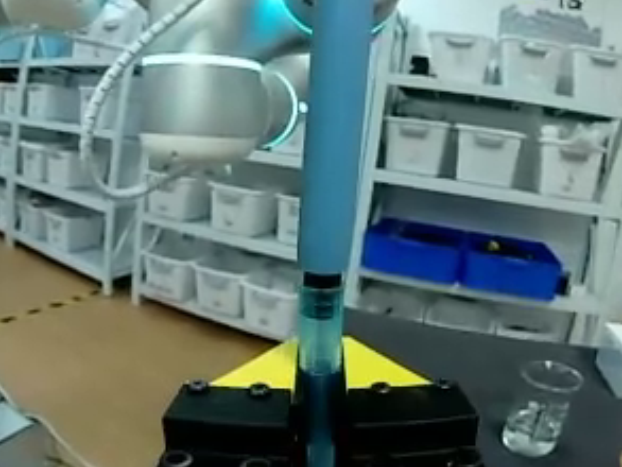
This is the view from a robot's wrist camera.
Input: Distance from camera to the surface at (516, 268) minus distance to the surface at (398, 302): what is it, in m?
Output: -0.52 metres
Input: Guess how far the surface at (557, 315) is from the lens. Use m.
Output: 2.06 metres
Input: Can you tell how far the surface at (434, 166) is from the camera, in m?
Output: 1.84 metres
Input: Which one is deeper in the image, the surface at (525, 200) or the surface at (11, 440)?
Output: The surface at (525, 200)
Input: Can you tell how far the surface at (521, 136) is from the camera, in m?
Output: 1.63 metres
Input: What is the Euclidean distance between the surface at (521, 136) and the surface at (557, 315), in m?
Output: 1.02 metres
